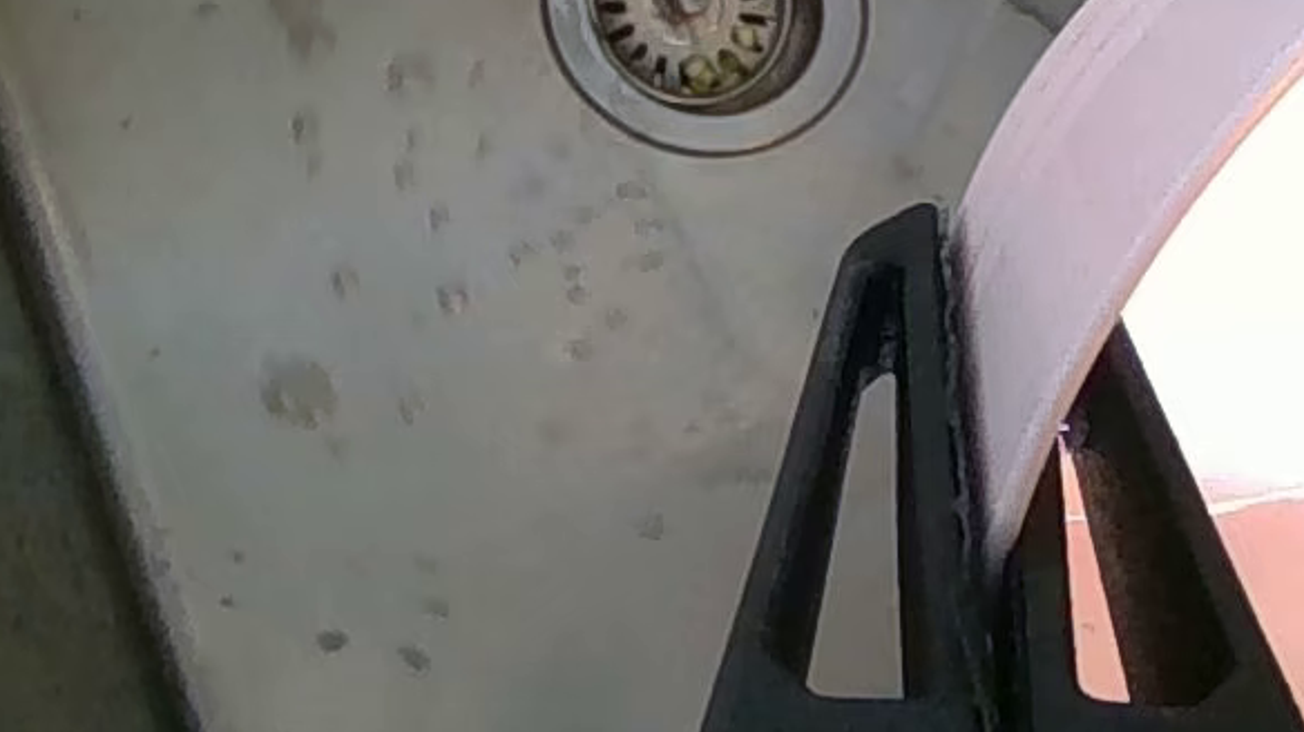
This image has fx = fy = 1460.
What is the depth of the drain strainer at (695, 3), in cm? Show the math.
Real size ≈ 11.3 cm
Endpoints: (545, 3), (863, 3)
Size in the image = 863 - 545 = 318 px
Depth = focal length * real size / size in the image = 1460 * 11.3 / 318 = 51.9 cm
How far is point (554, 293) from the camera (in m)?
0.489
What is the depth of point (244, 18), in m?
0.489
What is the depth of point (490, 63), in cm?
50.1
